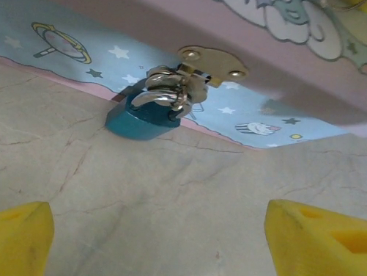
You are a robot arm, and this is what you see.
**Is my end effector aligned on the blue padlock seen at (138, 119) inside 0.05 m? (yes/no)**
Yes

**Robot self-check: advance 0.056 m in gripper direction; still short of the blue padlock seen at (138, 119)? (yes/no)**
No

